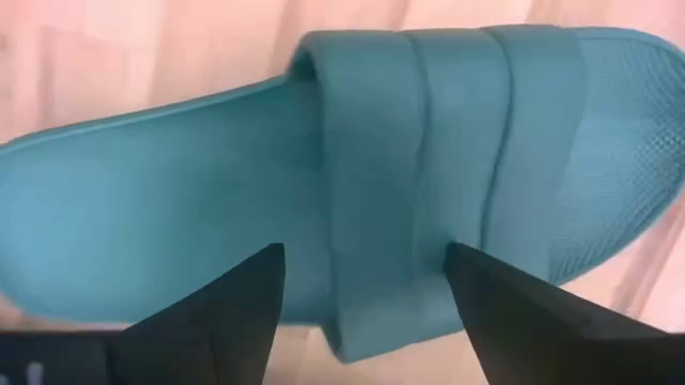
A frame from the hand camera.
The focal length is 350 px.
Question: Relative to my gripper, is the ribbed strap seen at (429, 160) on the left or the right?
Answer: right

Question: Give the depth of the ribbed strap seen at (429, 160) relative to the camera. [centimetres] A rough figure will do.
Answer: 11 centimeters

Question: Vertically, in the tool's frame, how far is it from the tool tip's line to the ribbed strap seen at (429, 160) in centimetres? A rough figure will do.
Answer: up 3 centimeters

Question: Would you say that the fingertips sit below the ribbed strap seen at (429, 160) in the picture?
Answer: yes

